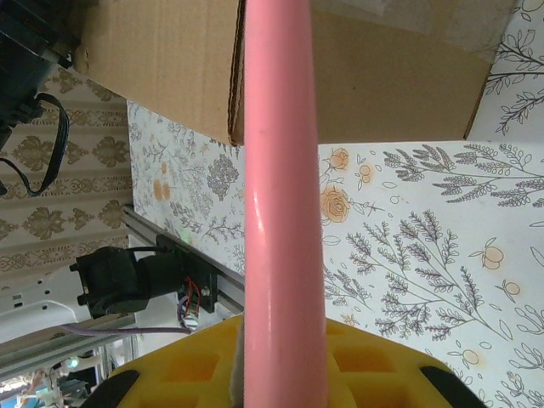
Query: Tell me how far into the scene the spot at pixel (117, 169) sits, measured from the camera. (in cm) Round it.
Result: 74
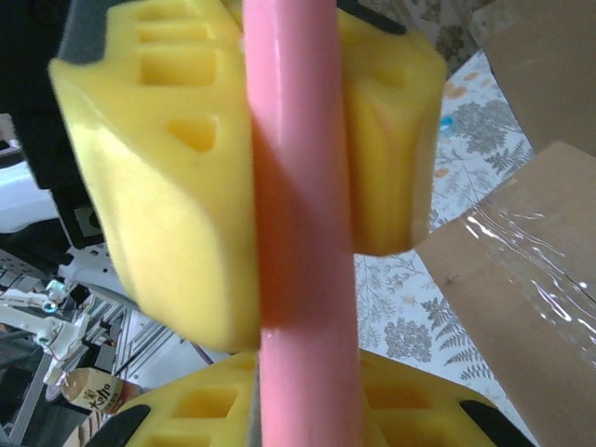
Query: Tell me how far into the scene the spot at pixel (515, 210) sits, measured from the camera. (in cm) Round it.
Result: 26
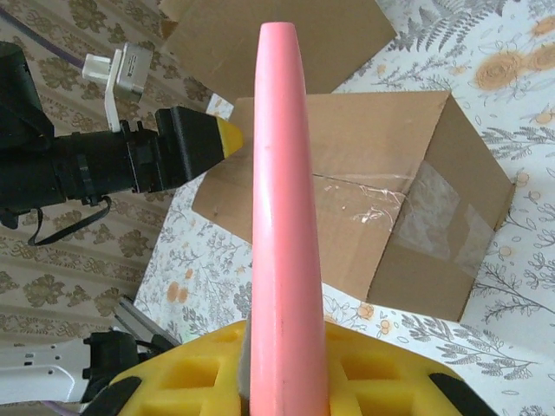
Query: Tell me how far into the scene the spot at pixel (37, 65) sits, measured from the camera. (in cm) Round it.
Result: 65
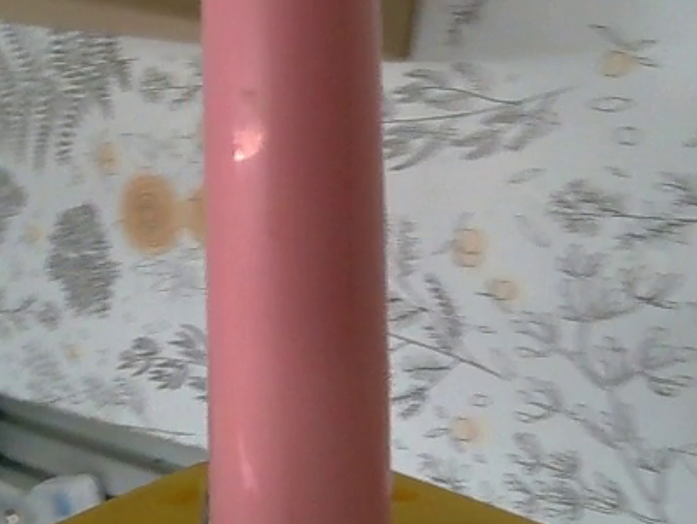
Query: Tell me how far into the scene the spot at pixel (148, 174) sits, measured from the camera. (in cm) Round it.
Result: 32
